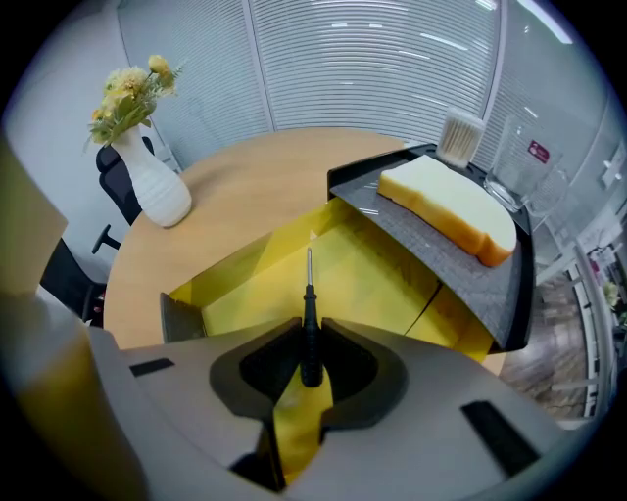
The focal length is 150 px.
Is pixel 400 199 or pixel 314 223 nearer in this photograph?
pixel 400 199

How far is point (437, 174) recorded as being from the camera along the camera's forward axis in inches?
4.75

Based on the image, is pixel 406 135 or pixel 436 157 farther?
pixel 406 135

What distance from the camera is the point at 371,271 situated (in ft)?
0.487

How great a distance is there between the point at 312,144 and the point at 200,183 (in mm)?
355

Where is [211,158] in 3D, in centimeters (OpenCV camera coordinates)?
(-42.9, -37.5, 48.8)

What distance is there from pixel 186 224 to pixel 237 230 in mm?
137

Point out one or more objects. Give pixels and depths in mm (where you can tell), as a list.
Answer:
- yellow box [387,279]: 141 mm
- screwdriver [311,312]

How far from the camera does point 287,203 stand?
9.22 inches

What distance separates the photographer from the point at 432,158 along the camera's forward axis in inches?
6.24

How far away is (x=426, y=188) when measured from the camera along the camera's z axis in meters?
0.105

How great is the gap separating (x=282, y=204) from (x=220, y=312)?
17.6cm

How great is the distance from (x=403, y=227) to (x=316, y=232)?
0.311ft

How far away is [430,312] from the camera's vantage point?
0.117m

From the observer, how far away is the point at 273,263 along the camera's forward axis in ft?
0.531

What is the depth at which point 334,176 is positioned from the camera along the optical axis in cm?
13.9

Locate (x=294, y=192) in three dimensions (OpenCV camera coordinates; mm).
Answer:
(-35, -98, 250)

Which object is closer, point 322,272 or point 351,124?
point 322,272
